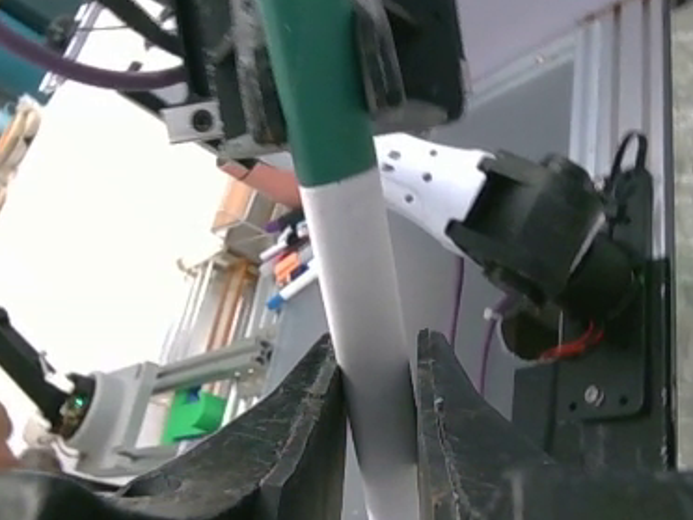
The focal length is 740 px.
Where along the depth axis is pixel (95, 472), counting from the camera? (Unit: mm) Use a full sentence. Pixel (95, 472) has a depth from the camera of 1054 mm.
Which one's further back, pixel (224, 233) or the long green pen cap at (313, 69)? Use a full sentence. Comparing pixel (224, 233) with the long green pen cap at (313, 69), the object at greater depth is pixel (224, 233).
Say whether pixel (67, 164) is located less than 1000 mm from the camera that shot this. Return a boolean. False
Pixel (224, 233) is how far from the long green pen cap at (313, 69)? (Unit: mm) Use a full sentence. The distance from the long green pen cap at (313, 69) to pixel (224, 233) is 2223 mm.
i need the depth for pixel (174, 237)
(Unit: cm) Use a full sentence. Pixel (174, 237) is at a depth of 254.1 cm.
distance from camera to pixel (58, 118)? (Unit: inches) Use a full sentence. In camera coordinates, pixel (58, 118) has a depth of 93.7 in.
